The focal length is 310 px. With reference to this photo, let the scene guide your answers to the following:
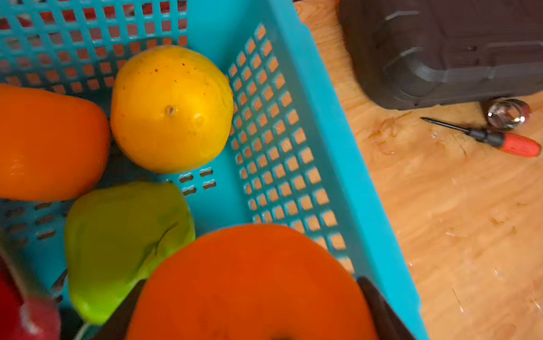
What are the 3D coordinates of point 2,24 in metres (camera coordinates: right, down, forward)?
(-0.147, -0.074, 0.149)

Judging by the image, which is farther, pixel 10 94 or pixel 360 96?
pixel 360 96

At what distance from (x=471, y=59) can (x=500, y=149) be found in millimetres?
115

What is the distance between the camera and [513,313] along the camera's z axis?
11.46 inches

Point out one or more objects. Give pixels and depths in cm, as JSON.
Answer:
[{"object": "orange", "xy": [247, 334], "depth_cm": 6.6}]

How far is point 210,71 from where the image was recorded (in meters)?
0.178

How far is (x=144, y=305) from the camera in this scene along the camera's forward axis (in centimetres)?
7.1

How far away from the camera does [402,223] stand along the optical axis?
0.279 meters

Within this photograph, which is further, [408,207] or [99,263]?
[408,207]

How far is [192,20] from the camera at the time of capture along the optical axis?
19.1cm

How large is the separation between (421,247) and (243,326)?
0.250 m

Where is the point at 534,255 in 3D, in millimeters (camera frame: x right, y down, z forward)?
(239, 69, 313)

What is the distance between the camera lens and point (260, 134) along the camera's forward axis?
199mm

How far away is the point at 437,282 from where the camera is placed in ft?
0.904

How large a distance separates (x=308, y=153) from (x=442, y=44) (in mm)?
156

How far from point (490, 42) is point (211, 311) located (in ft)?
1.018

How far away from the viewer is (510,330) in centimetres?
28.6

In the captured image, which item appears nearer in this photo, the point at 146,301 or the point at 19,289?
the point at 146,301
